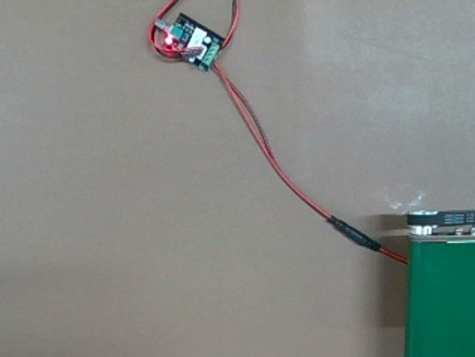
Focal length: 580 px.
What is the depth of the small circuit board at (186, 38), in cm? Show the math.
Actual size ≈ 5.5 cm
Endpoints: (167, 26), (216, 57)
Size in pixels = sqrt((216 - 167)^2 + (57 - 26)^2) = 58 px
Distance = focal length * actual size / size in pixels = 580 * 5.5 / 58 = 55.0 cm
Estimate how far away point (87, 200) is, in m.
0.586
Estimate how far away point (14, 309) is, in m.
0.607
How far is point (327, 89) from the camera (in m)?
0.565
